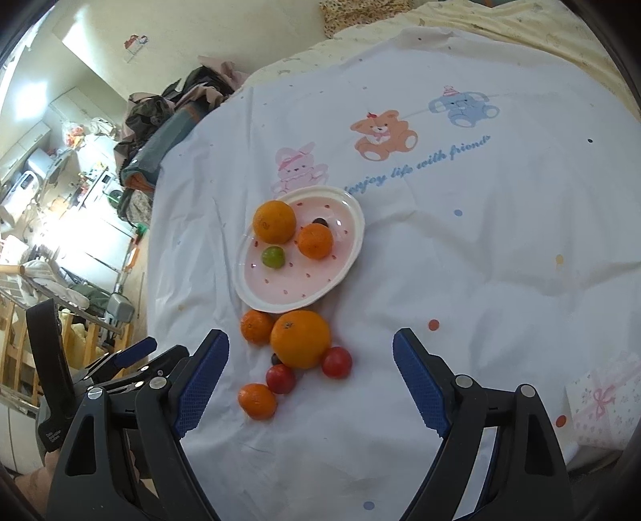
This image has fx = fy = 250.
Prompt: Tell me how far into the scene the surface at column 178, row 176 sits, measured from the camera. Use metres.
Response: 0.526 metres

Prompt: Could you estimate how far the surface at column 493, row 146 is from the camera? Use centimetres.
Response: 23.8 centimetres

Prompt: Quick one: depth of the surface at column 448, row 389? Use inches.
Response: 2.6 inches

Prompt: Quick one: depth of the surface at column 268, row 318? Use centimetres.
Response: 28.4 centimetres

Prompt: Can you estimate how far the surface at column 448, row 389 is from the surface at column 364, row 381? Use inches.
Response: 6.2 inches

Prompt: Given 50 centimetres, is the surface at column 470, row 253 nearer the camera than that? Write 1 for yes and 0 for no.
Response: 1

